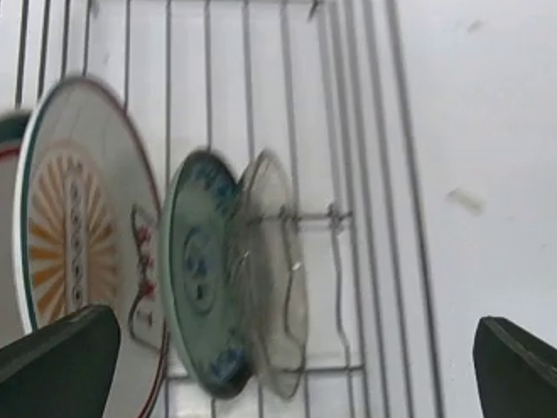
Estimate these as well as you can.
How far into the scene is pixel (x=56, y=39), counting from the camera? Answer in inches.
~21.0 in
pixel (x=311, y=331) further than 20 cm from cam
yes
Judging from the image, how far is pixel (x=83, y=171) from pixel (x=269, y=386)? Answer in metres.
~0.188 m
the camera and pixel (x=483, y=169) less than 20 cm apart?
no
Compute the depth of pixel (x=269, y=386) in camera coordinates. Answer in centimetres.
~44.7 cm
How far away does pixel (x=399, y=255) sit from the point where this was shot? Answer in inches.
~19.5 in
